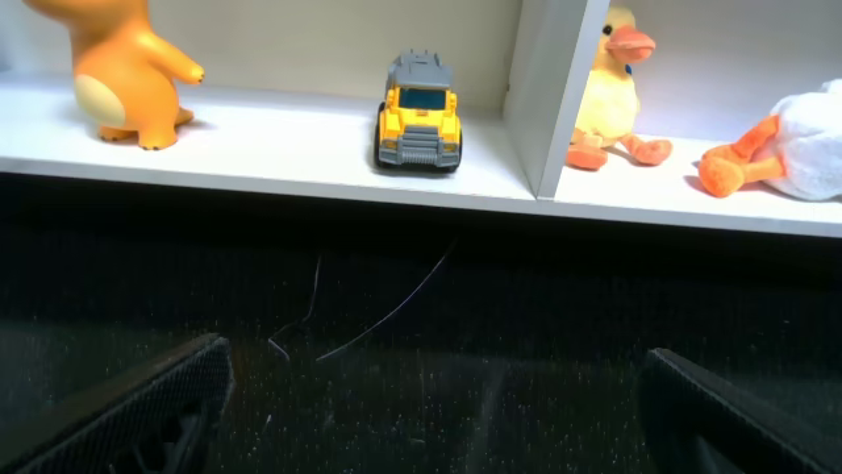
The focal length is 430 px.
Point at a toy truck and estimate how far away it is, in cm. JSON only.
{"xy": [419, 124], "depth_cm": 28.1}
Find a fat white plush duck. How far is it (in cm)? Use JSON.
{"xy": [784, 156], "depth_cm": 30.9}
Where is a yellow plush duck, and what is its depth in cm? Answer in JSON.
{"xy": [609, 107], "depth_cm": 34.2}
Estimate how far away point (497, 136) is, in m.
0.382
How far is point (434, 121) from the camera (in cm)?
28.4
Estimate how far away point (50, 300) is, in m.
0.310
